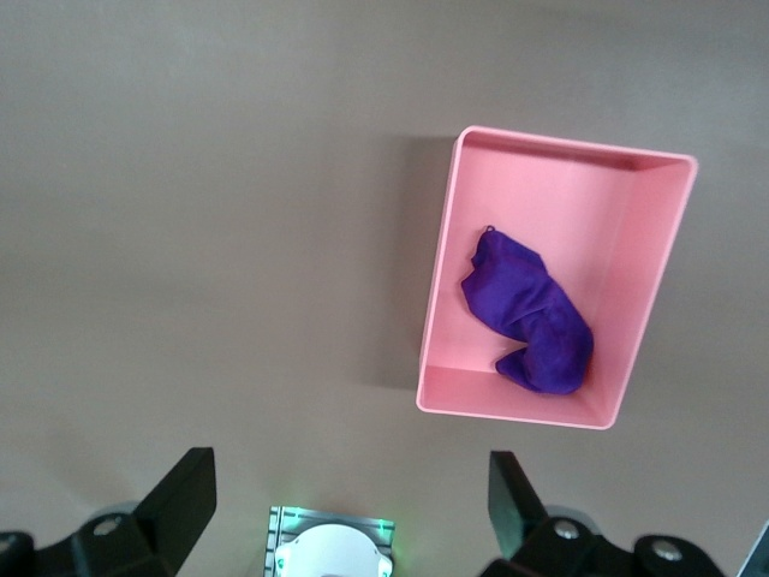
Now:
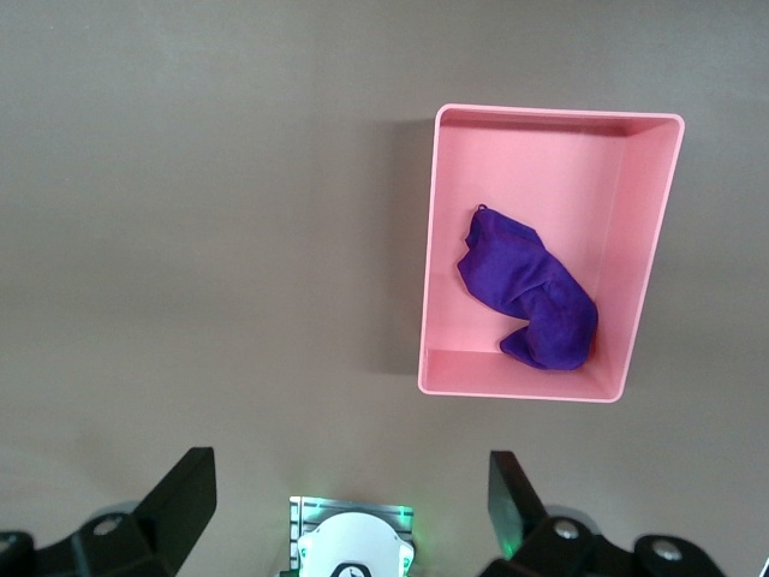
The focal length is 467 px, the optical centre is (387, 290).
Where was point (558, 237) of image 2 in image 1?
[560, 263]
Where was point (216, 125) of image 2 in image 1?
[229, 124]
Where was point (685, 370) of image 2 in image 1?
[671, 401]
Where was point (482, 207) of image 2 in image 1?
[490, 228]
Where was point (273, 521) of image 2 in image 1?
[250, 529]
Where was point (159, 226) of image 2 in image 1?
[159, 222]
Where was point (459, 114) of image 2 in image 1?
[477, 136]
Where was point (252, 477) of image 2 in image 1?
[233, 484]
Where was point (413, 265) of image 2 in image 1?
[417, 280]
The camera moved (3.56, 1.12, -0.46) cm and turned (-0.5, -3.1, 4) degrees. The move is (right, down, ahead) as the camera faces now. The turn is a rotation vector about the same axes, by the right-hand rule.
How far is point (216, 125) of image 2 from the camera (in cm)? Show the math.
Same point in image 1: (229, 124)
Lens distortion: small
Without the rotation = (229, 124) rotated by (0.5, 3.1, -4) degrees = (245, 133)
Shift in x = 245 - 216 = 29 px
Pixels from centre = 245 - 387 = -142 px
Depth = (focal length × move right - pixels from centre × move ahead) / shift = (467 × 3.56 - (-142) × (-0.46)) / 29 = (1662.52 - 65.32) / 29 = 1597.2 / 29 = 55.1 cm
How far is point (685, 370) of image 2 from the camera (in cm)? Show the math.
Same point in image 1: (671, 401)
Lens distortion: small
Without the rotation = (671, 401) rotated by (0.5, 3.1, -4) degrees = (713, 379)
Shift in x = 713 - 685 = 28 px
Pixels from centre = 713 - 387 = 326 px
Depth = (focal length × move right - pixels from centre × move ahead) / shift = (467 × 3.56 - 326 × (-0.46)) / 28 = (1662.52 - (-149.96)) / 28 = 1812.48 / 28 = 64.7 cm
